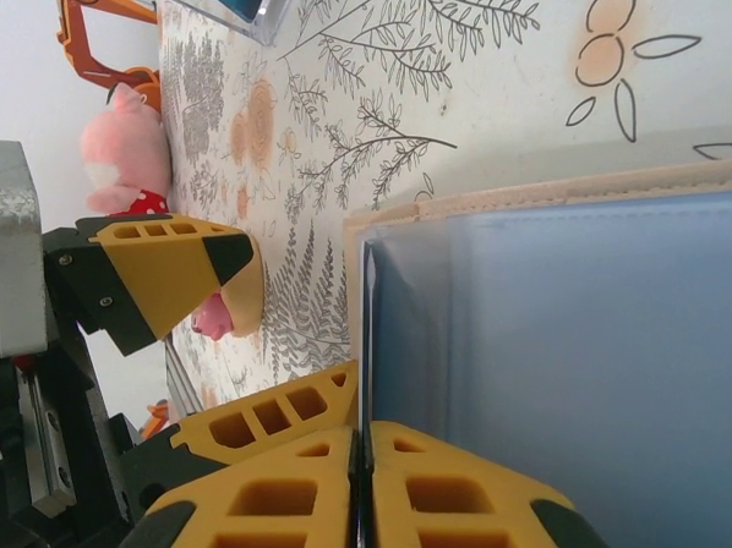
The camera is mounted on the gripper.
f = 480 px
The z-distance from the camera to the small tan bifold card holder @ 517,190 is 106 mm.
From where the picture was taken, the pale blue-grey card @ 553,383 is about 97 mm away.
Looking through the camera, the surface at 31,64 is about 552 mm away.
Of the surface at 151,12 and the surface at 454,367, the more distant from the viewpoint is the surface at 151,12.
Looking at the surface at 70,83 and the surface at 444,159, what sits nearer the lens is the surface at 444,159.
